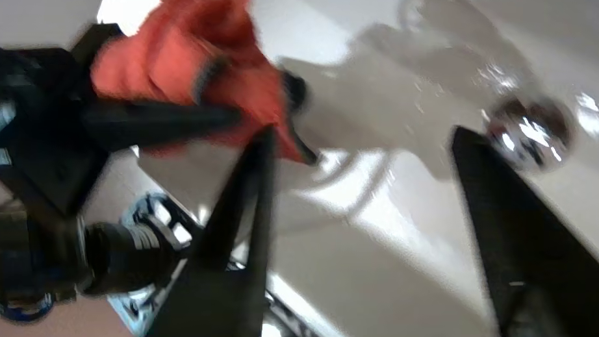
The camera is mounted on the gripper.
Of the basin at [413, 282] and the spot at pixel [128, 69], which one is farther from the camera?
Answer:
basin at [413, 282]
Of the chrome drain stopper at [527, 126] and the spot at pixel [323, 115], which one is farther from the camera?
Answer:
spot at pixel [323, 115]
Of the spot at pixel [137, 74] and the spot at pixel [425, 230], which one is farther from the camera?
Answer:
spot at pixel [425, 230]
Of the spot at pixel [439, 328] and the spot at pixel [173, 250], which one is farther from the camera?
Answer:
spot at pixel [173, 250]
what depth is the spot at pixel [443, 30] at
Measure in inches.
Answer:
14.9
